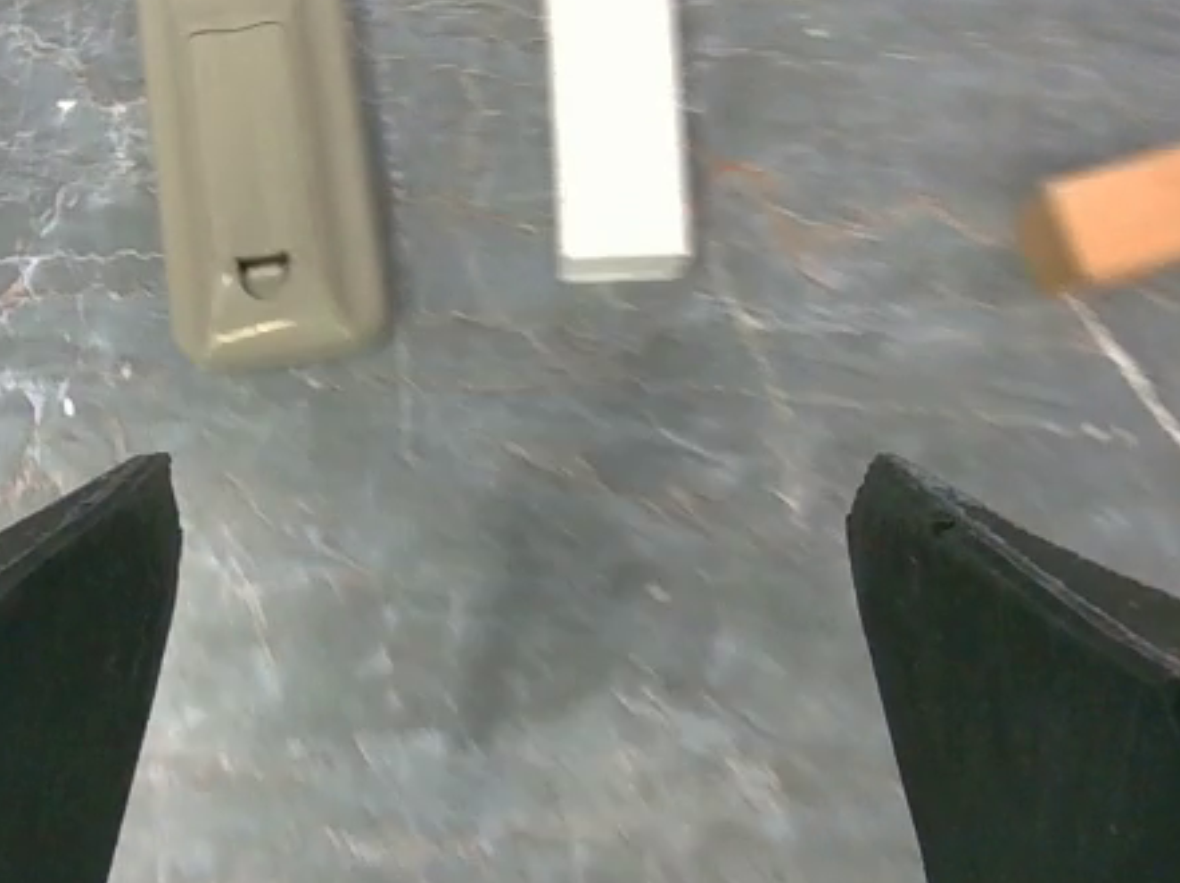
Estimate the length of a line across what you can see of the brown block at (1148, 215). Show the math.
True span: about 2.6 cm
Edge pixels: (1133, 159), (1162, 265)
Span in the image = sqrt((1162 - 1133)^2 + (265 - 159)^2) = 110 px
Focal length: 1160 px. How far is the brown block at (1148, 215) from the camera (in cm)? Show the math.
Depth = focal length * true span / span in the image = 1160 * 2.6 / 110 = 27.4 cm
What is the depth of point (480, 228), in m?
0.287
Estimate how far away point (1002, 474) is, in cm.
27.9
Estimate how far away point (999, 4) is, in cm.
30.2
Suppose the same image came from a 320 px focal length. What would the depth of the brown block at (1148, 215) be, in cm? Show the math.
Depth = focal length * true span / span in the image = 320 * 2.6 / 110 = 7.6 cm
